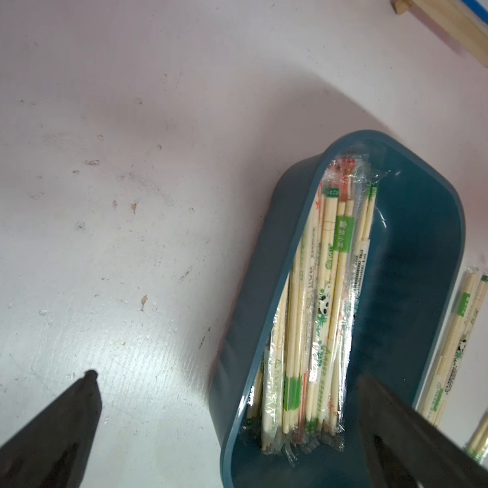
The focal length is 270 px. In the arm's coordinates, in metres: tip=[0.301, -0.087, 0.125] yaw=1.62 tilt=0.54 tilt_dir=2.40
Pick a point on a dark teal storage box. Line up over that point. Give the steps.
Dark teal storage box: pixel (417, 238)
Spot straight below the gripper: (164, 300)
Gap right in the picture ≈ 0.225 m
Gap up in the picture ≈ 0.037 m
Picture right, in the arm's axes = (cos(yaw), sin(yaw)) = (cos(1.62), sin(1.62)) = (-0.049, 0.999)
Picture up, in the arm's axes = (-sin(yaw), cos(yaw)) = (-0.999, -0.049)
Move = gap right × picture right + gap up × picture up = 0.225 × (-0.049, 0.999) + 0.037 × (-0.999, -0.049) = (-0.048, 0.223) m
New position = tip + move = (0.301, -0.087) + (-0.048, 0.223) = (0.253, 0.136) m
Distance to move = √((-0.048)² + 0.223²) = 0.228 m
Lined up to begin with (within 0.02 m)? 0.228 ≥ 0.02, so no
